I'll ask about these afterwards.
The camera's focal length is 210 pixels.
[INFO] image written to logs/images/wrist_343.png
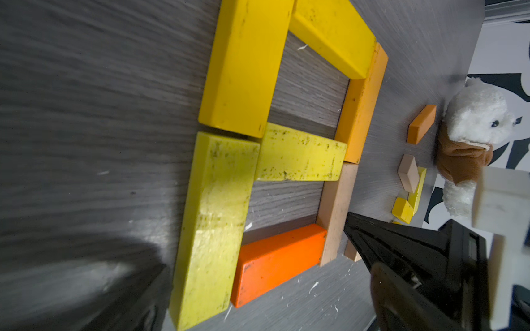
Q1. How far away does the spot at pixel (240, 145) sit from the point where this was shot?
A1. ~9.7 cm

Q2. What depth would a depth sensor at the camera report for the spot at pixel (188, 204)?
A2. ~9.7 cm

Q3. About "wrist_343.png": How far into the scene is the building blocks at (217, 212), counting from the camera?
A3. ~9.7 cm

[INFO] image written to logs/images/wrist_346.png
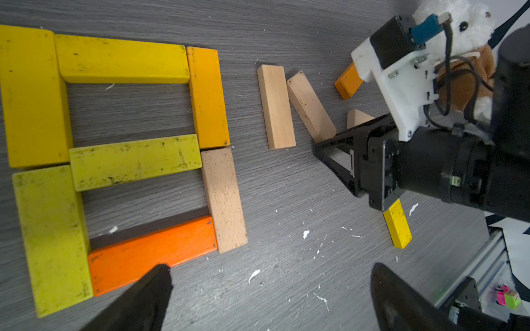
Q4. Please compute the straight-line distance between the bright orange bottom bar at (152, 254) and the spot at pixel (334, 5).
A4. ~39.1 cm

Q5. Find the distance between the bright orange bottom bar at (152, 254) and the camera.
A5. ~16.6 cm

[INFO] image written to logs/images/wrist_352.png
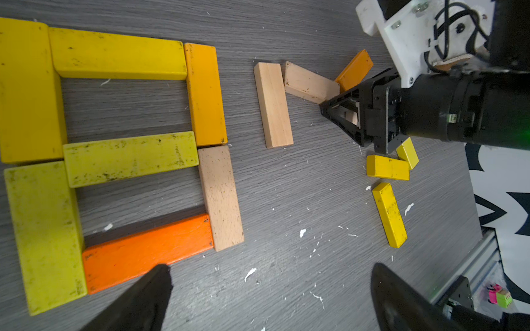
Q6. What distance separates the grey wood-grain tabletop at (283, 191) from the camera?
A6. ~24.6 cm

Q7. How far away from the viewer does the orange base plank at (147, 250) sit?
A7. ~16.4 cm

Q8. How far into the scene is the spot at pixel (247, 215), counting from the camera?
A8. ~22.2 cm

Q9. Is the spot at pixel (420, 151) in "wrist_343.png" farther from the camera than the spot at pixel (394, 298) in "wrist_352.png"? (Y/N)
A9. Y

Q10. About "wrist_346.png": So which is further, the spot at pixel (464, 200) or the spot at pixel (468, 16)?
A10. the spot at pixel (468, 16)

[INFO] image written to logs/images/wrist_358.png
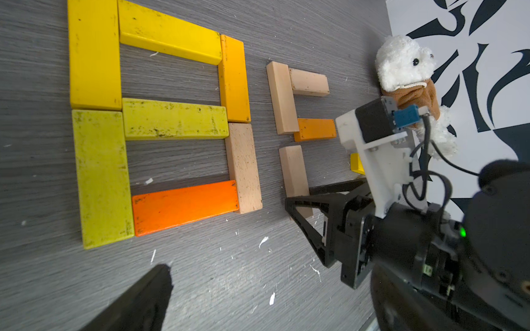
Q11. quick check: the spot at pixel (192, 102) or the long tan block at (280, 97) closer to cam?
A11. the spot at pixel (192, 102)

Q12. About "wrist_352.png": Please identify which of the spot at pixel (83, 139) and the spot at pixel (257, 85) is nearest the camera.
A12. the spot at pixel (83, 139)

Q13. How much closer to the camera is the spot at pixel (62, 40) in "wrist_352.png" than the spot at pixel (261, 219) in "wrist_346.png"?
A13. 8.1 cm

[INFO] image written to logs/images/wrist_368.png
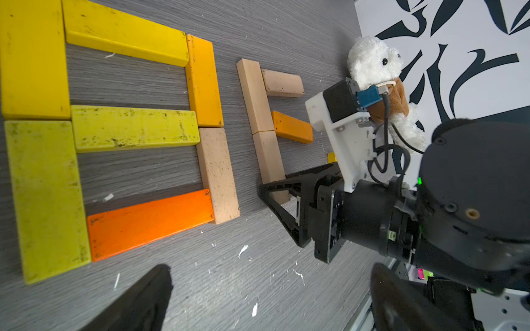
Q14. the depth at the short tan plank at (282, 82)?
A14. ~30.7 cm

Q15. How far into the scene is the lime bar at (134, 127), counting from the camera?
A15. ~16.4 cm

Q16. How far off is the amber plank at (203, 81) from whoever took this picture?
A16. ~21.3 cm

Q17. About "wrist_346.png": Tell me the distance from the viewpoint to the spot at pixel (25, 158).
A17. ~13.7 cm

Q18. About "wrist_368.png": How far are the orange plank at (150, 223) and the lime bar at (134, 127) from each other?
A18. ~7.2 cm

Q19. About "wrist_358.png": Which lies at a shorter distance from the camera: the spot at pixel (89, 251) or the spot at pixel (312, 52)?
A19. the spot at pixel (89, 251)

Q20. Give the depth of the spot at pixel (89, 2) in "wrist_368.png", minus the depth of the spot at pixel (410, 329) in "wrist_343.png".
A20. 8.4 cm

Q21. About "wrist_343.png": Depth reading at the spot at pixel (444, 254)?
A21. ~16.1 cm

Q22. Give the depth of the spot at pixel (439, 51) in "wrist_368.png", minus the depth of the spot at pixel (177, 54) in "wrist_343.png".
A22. 50.2 cm

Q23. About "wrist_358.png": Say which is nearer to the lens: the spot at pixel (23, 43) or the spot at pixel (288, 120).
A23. the spot at pixel (23, 43)

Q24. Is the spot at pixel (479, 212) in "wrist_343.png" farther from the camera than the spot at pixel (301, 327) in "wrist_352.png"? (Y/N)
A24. N

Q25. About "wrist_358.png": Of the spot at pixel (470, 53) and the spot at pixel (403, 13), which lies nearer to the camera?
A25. the spot at pixel (470, 53)

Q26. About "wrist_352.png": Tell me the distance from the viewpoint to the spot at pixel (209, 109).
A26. ~19.5 cm

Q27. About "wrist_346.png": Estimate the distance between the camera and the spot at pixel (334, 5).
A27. ~31.8 cm

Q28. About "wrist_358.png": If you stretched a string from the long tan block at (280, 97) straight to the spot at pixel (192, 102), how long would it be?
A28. ~11.5 cm

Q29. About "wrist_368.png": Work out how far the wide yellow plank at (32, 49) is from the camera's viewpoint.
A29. ~13.1 cm

